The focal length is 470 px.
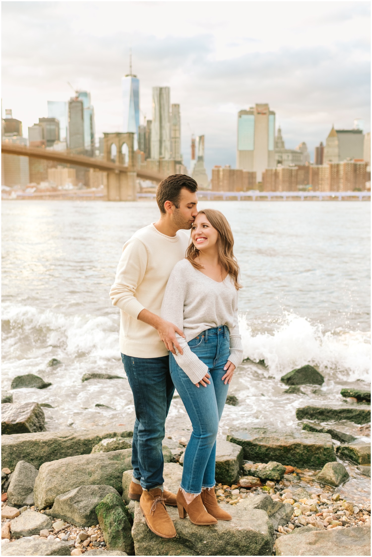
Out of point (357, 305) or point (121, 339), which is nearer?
point (121, 339)

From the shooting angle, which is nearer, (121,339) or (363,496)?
(121,339)

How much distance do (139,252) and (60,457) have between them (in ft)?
5.42

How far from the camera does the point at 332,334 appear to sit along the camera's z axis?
23.8ft

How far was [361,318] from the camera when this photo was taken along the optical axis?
827 cm

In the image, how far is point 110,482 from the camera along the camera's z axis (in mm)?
2449

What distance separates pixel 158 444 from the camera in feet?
6.63

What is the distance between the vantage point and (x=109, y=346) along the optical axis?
6301 mm

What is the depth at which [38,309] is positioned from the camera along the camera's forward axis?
8.57 meters

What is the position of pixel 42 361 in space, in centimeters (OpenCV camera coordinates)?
(-173, 100, 569)

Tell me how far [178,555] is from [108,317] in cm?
592

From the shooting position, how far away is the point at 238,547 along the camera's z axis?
6.45 feet

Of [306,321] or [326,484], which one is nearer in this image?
[326,484]

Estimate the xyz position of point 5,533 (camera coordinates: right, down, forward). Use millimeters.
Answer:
(-836, 1181, 2186)

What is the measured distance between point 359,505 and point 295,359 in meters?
3.41

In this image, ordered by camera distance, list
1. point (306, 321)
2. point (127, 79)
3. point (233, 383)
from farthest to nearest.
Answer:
point (127, 79) → point (306, 321) → point (233, 383)

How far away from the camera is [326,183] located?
2117 inches

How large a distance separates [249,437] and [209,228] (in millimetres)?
1747

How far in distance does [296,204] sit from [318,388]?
2492 inches

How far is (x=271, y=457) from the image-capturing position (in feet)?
9.80

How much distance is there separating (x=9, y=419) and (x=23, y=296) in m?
7.06

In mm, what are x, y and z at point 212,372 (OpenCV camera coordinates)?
(108, 384, 1920)

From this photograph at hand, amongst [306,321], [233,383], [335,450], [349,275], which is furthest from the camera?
[349,275]
